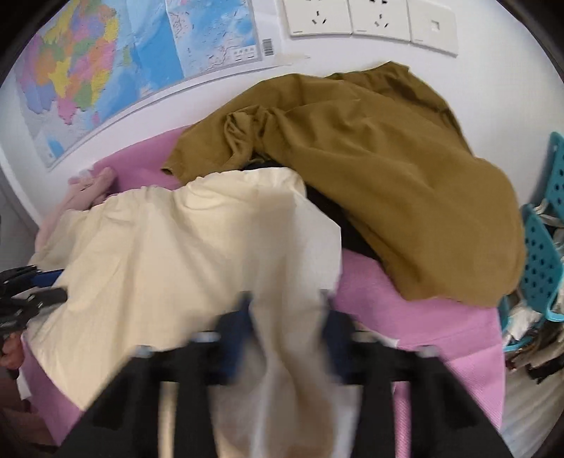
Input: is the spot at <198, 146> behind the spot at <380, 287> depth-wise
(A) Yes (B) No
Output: (A) Yes
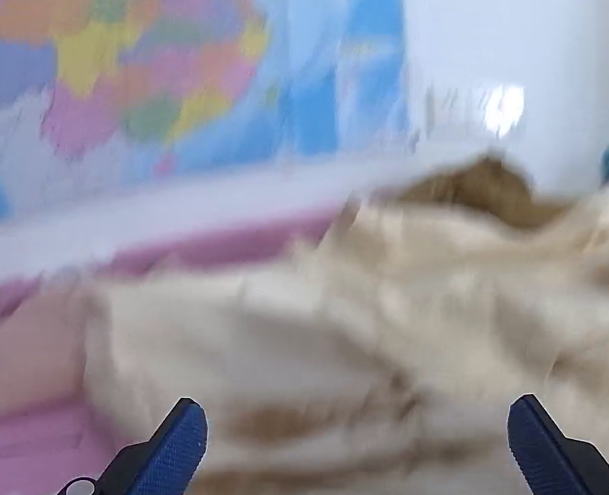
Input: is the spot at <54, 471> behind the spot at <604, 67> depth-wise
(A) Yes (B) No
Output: (B) No
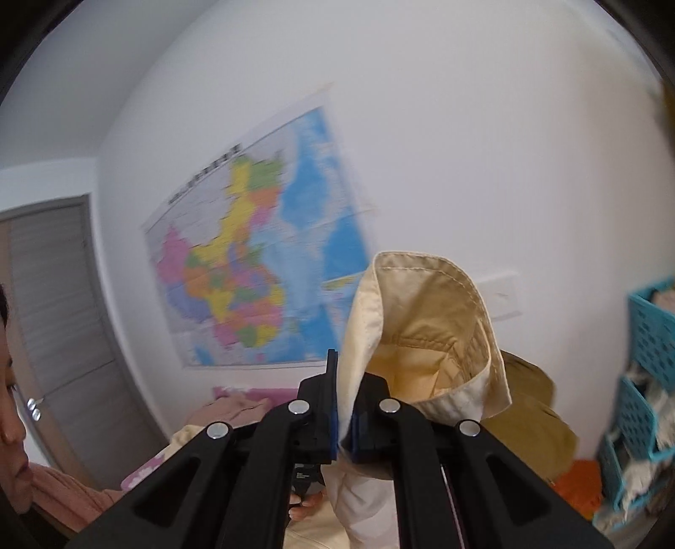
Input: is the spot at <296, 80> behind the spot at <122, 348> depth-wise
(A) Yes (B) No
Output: (B) No
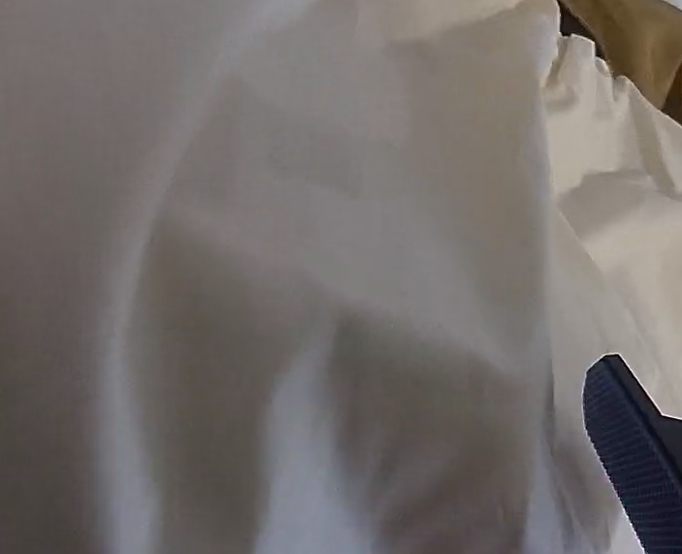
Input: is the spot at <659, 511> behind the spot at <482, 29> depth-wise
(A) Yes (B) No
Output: (B) No
